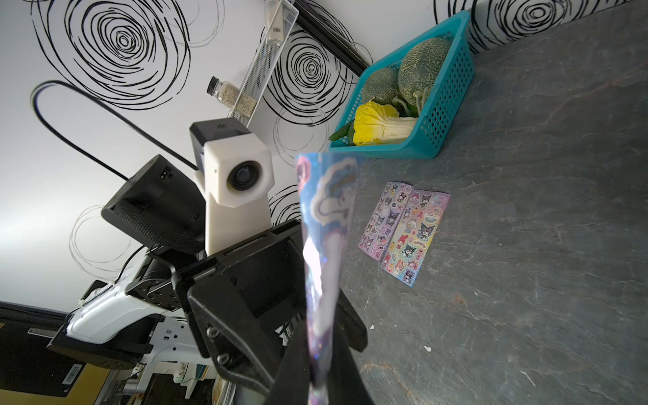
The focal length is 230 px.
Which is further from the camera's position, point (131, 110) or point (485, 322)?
point (131, 110)

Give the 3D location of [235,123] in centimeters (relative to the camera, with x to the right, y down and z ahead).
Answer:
(-5.1, -4.5, 14.0)

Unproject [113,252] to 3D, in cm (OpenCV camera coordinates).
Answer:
(-58.0, 13.6, 64.2)

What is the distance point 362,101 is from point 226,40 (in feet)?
1.34

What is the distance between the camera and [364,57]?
0.74 metres

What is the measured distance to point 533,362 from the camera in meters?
0.24

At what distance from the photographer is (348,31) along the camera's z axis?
68.1 cm

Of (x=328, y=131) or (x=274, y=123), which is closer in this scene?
(x=274, y=123)

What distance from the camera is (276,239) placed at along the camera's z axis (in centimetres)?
16.6

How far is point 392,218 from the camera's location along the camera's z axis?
1.643 ft

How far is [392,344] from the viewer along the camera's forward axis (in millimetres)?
388

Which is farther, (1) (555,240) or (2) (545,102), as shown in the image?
(2) (545,102)

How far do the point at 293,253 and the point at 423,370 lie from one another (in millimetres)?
308

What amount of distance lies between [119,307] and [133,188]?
8.57 inches

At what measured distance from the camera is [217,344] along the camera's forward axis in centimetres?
13.9

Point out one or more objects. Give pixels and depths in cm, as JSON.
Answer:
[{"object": "basket", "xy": [441, 105], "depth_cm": 42.1}]

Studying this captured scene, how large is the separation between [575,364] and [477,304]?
0.10 m

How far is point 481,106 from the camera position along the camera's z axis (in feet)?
1.38
